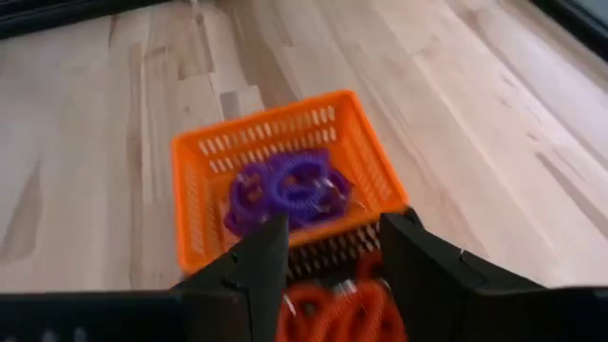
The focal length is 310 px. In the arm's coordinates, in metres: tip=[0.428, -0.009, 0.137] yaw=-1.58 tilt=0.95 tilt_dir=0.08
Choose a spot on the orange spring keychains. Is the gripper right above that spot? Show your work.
Orange spring keychains: pixel (334, 309)
Spot straight below the gripper: (343, 293)
Offset right in the image ≈ -0.006 m
Offset up in the image ≈ -0.009 m
Image right, in the arm's axes = (cos(yaw), sin(yaw)) = (cos(-1.58), sin(-1.58)) = (-0.009, -1.000)
Image up, in the arm's axes = (-sin(yaw), cos(yaw)) = (1.000, -0.009)
Move = offset right × image right + offset up × image up = -0.006 × (-0.009, -1.000) + (-0.009) × (1.000, -0.009) = (-0.009, 0.006) m
Target = tip + move = (0.428, -0.009) + (-0.009, 0.006) = (0.419, -0.003) m
Distance to move = √((-0.009)² + 0.006²) = 0.011 m
Lined up (within 0.02 m)? 0.011 < 0.02, so yes
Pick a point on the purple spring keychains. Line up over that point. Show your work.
Purple spring keychains: pixel (284, 190)
Spot straight below the gripper: (343, 293)
Offset right in the image ≈ -0.041 m
Offset up in the image ≈ 0.077 m
Image right, in the arm's axes = (cos(yaw), sin(yaw)) = (cos(-1.58), sin(-1.58)) = (-0.009, -1.000)
Image up, in the arm's axes = (-sin(yaw), cos(yaw)) = (1.000, -0.009)
Move = offset right × image right + offset up × image up = -0.041 × (-0.009, -1.000) + 0.077 × (1.000, -0.009) = (0.077, 0.040) m
Target = tip + move = (0.428, -0.009) + (0.077, 0.040) = (0.505, 0.031) m
Distance to move = √(0.077² + 0.040²) = 0.087 m
Lined up before the move (within 0.02 m)? 0.087 ≥ 0.02, so no
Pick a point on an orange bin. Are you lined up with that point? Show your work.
Orange bin: pixel (195, 218)
Spot straight below the gripper: (343, 293)
Offset right in the image ≈ -0.108 m
Offset up in the image ≈ 0.055 m
Image right, in the arm's axes = (cos(yaw), sin(yaw)) = (cos(-1.58), sin(-1.58)) = (-0.009, -1.000)
Image up, in the arm's axes = (-sin(yaw), cos(yaw)) = (1.000, -0.009)
Move = offset right × image right + offset up × image up = -0.108 × (-0.009, -1.000) + 0.055 × (1.000, -0.009) = (0.056, 0.108) m
Target = tip + move = (0.428, -0.009) + (0.056, 0.108) = (0.484, 0.099) m
Distance to move = √(0.056² + 0.108²) = 0.122 m
Lined up (within 0.02 m)? 0.122 ≥ 0.02, so no
